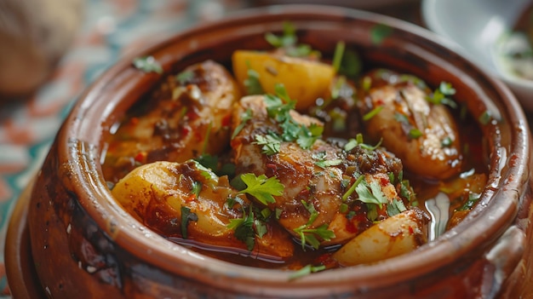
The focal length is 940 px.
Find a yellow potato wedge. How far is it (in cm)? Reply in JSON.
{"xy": [286, 74], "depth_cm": 49.6}
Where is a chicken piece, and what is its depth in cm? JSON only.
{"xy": [312, 175], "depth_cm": 42.4}
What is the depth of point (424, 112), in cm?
48.0
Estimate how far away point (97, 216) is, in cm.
40.7
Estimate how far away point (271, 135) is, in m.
0.443
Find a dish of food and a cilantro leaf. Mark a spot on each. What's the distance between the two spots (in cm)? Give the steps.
Dish of food: pixel (296, 159), depth ≈ 43.0 cm
Cilantro leaf: pixel (262, 187), depth ≈ 42.0 cm
Offset in the image plane ≈ 2.0 cm
Depth offset = 43.0 - 42.0 = 1.0 cm
Total distance = √(offset in the image plane² + depth offset²) = √(2.0² + 1.0²) = 2.2 cm
